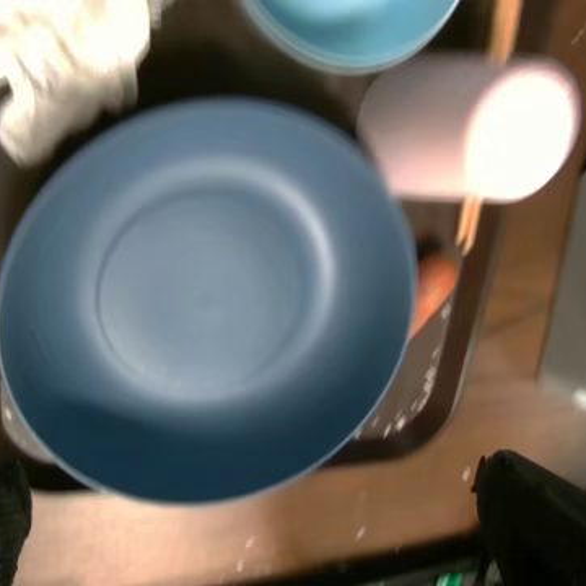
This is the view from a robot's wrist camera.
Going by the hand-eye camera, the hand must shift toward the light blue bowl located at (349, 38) up.
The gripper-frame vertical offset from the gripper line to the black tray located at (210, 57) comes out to 63 mm up.
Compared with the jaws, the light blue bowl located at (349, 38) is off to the right.
